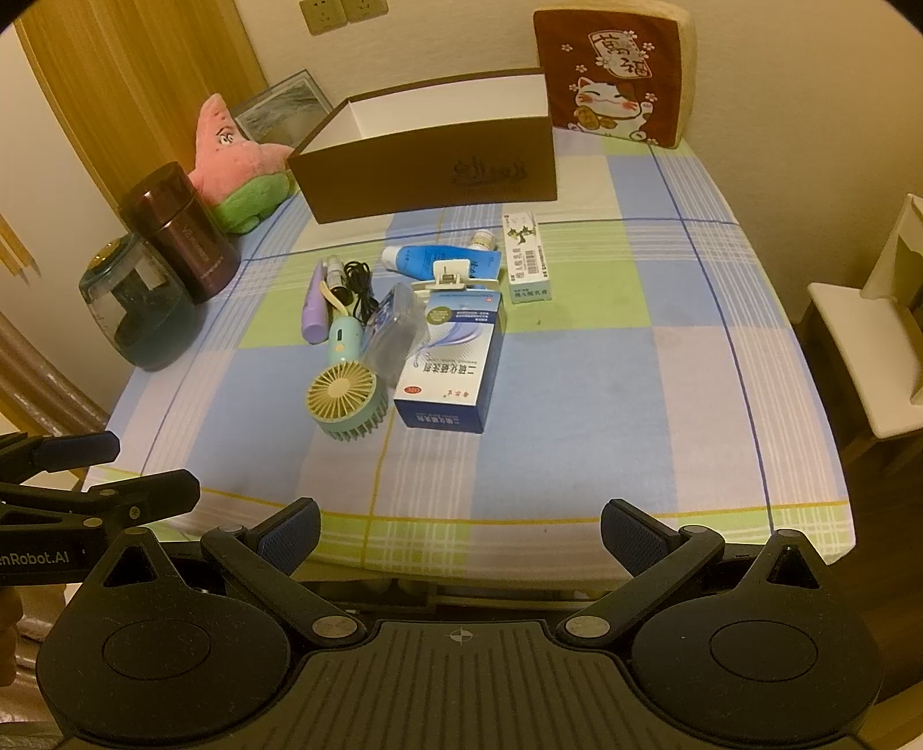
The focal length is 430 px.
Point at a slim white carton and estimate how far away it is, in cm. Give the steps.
Position in the image: (526, 257)
Opposite edges: (505, 260), (543, 255)
Span in the image = √((543 − 505)² + (260 − 255)²) = 38 px
True span ≈ 3.8 cm
Distance from the camera = focal length × true span / span in the image = 430 × 3.8 / 38 = 43.0 cm
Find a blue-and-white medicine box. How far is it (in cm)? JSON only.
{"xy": [453, 364], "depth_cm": 32.6}
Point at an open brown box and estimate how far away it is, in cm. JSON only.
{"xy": [427, 168], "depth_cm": 47.4}
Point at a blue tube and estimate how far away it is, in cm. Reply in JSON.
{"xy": [415, 259], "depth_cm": 44.4}
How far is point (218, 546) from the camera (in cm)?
7.6
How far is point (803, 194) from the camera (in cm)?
71.9
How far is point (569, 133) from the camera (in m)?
0.598
